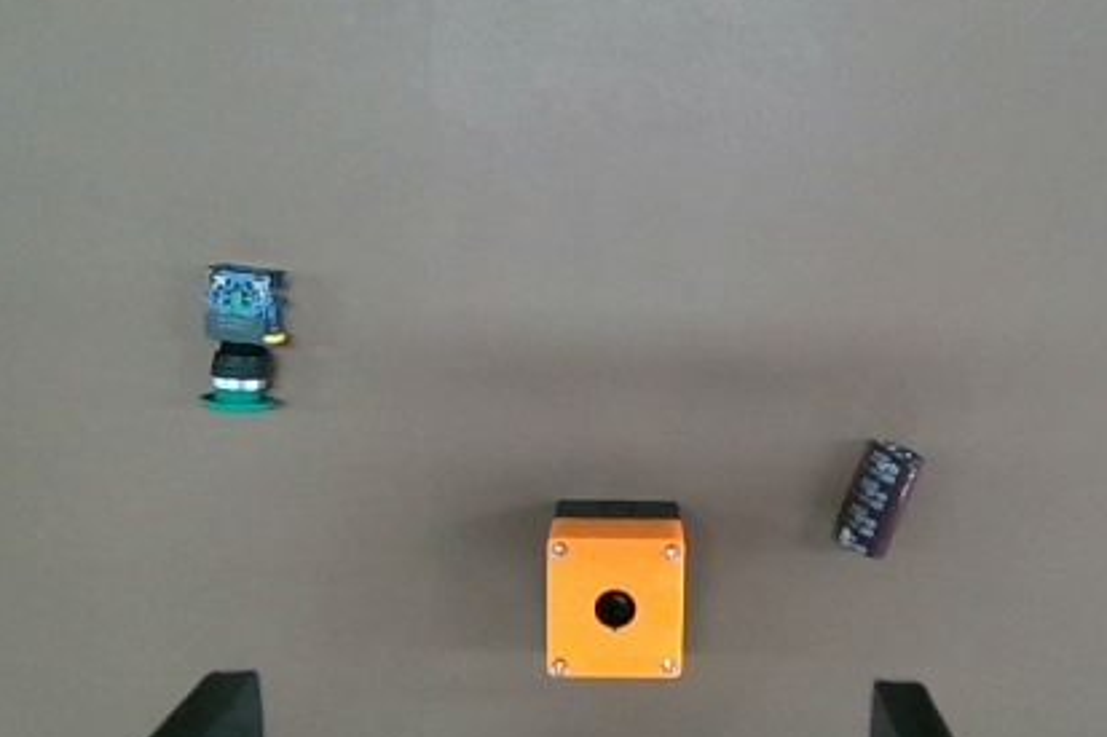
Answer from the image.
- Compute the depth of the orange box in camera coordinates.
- 54.3 centimetres
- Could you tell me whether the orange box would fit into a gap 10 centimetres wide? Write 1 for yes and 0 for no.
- 1
